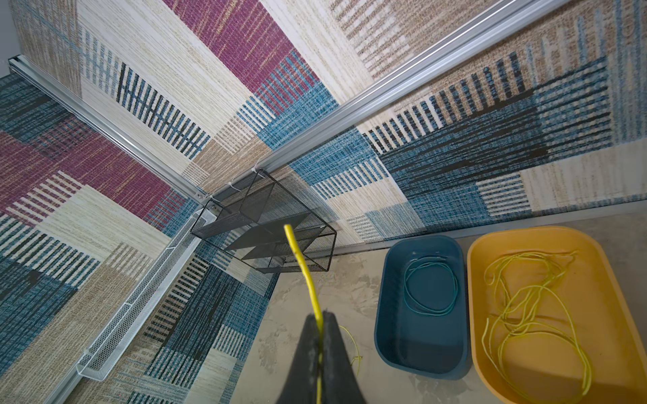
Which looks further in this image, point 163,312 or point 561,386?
point 163,312

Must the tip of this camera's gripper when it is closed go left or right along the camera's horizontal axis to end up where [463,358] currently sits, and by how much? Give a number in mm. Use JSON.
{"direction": "right", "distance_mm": 216}

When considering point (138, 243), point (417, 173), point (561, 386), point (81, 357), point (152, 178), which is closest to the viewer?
point (561, 386)

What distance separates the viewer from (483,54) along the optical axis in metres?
0.31

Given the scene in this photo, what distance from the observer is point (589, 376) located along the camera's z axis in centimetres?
28.8

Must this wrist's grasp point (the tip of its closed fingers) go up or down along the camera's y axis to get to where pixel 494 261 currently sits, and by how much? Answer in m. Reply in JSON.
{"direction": "down", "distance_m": 0.059}

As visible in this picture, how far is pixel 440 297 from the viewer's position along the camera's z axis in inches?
18.68

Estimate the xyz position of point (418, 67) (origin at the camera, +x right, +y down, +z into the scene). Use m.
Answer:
(0.128, -0.160, 0.295)

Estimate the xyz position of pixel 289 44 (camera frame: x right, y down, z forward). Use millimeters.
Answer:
(-50, -235, 370)

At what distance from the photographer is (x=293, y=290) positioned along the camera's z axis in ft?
2.67

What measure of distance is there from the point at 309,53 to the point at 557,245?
50.5 centimetres

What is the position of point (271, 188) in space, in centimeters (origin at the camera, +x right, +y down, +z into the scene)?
(-11.9, -2.6, 56.2)

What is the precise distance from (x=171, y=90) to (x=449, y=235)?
72.2cm

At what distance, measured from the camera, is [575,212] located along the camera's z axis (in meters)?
0.42

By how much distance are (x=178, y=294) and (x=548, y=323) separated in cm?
89.8

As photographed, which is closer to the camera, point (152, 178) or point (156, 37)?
point (156, 37)

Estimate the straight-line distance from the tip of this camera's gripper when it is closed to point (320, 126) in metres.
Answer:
0.36

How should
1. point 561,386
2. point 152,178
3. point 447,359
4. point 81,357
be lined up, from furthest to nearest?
1. point 152,178
2. point 81,357
3. point 447,359
4. point 561,386

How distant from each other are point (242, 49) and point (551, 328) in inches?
25.49

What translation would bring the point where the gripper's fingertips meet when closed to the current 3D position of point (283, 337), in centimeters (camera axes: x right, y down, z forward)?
(-11.1, 35.2, 61.1)

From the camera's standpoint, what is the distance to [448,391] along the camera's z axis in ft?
1.25

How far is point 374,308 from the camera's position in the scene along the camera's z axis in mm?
559

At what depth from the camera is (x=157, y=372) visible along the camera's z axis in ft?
2.14

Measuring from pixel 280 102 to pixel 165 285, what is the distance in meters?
0.58

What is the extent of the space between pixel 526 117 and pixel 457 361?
39.3 centimetres

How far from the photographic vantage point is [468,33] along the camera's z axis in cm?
25.6

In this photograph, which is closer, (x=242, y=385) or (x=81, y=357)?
(x=81, y=357)
